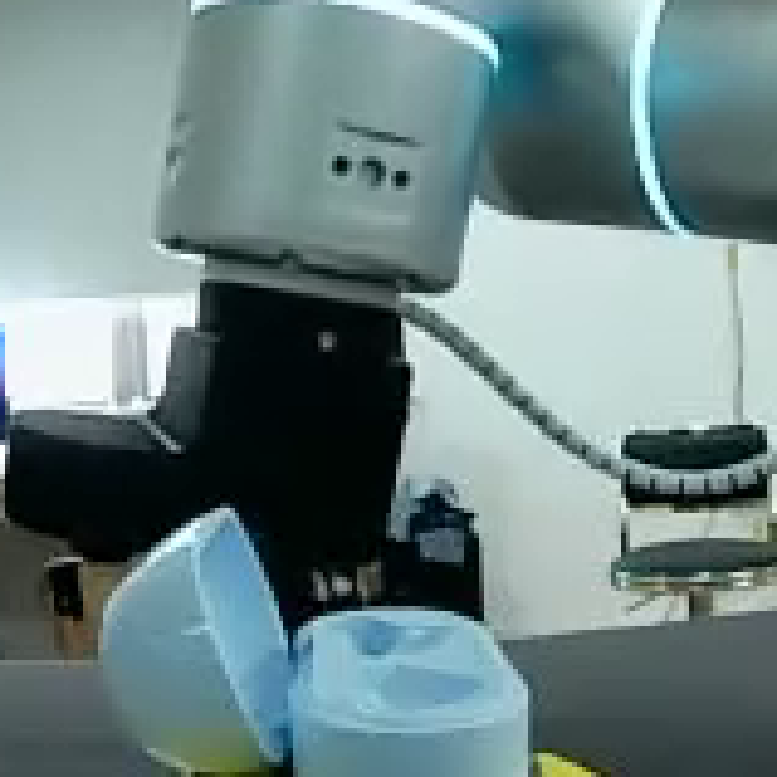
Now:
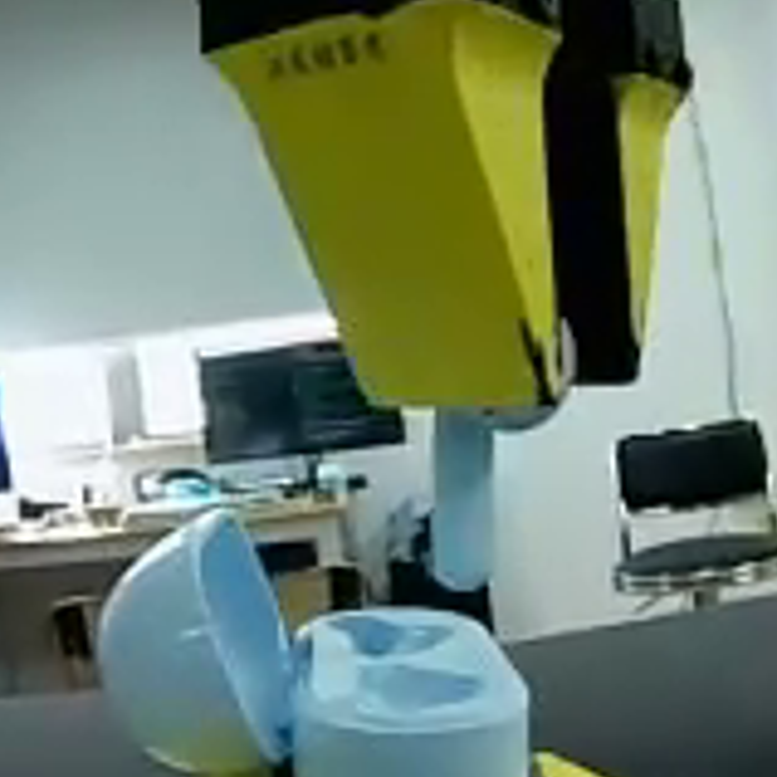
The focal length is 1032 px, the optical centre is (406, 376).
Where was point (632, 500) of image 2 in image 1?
[633, 497]
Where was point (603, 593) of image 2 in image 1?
[598, 589]
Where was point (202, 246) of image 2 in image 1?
hidden
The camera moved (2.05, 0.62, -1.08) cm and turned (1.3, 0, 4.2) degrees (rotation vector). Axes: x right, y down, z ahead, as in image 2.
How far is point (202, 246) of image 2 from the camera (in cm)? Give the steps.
In image 1: hidden, so can't triangulate
Depth by eye ≈ 272.6 cm
